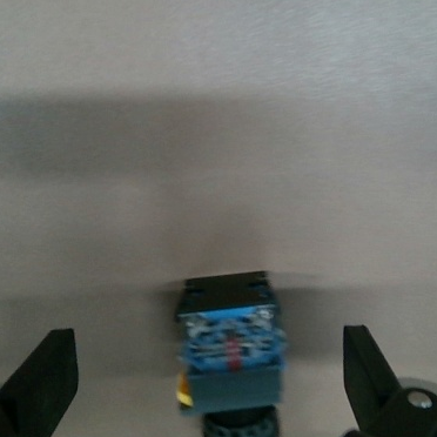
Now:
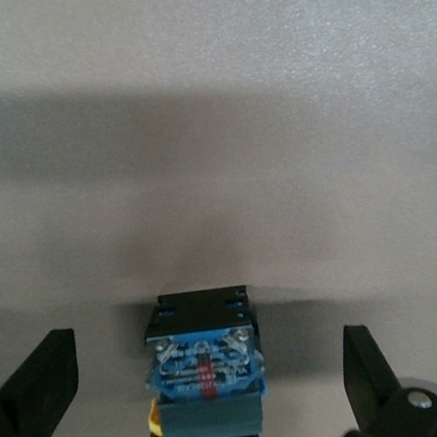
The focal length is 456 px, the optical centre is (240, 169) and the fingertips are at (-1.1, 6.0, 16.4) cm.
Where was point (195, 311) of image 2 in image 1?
[222, 292]
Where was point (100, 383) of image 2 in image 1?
[130, 359]
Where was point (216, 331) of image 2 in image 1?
[242, 309]
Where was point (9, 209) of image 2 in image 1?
[27, 202]
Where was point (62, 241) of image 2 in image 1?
[85, 231]
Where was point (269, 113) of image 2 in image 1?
[291, 113]
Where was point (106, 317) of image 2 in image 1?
[135, 299]
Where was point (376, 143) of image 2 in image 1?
[388, 142]
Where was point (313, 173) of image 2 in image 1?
[329, 168]
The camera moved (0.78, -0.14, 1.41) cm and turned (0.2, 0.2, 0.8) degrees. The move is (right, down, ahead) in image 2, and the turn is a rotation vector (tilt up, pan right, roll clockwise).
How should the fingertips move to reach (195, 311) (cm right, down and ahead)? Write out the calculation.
Same point in image 1: (222, 292)
Lens distortion: small
With the camera's turn undone = (222, 292) rotated by (-0.2, -0.2, -0.8) degrees = (222, 294)
Disparity in x = 222 − 195 = 27 px
Pixels from centre = 222 − 240 = -18 px
Depth = (focal length × move right − pixels from centre × move ahead) / disparity = (456 × 0.78 − (-18) × 1.41) / 27 = (355.68 − (-25.38)) / 27 = 381.06 / 27 = 14.1 cm
Right of the camera = (x − centre x) × depth / focal length = (195 − 240) × 14.1 / 456 = -1.4 cm
Down from the camera = (y − centre y) × depth / focal length = (311 − 169) × 14.1 / 456 = 4.4 cm
Offset = (right, down, depth) − fingertips = (-1.4, 4.4, 14.1) − (-1.1, 6.0, 16.4) = (-0.3, -1.6, -2.3) cm
Between the fingers? no
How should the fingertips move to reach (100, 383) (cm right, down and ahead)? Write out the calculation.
Same point in image 1: (130, 359)
Lens distortion: small
With the camera's turn undone = (130, 359) rotated by (-0.2, -0.2, -0.8) degrees = (131, 363)
Disparity in x = 131 − 100 = 31 px
Pixels from centre = 131 − 240 = -109 px
Depth = (focal length × move right − pixels from centre × move ahead) / disparity = (456 × 0.78 − (-109) × 1.41) / 31 = (355.68 − (-153.69)) / 31 = 509.37 / 31 = 16.4 cm
Right of the camera = (x − centre x) × depth / focal length = (100 − 240) × 16.4 / 456 = -5.0 cm
Down from the camera = (y − centre y) × depth / focal length = (383 − 169) × 16.4 / 456 = 7.7 cm
Offset = (right, down, depth) − fingertips = (-5.0, 7.7, 16.4) − (-1.1, 6.0, 16.4) = (-3.9, 1.7, 0.0) cm
Between the fingers? maybe
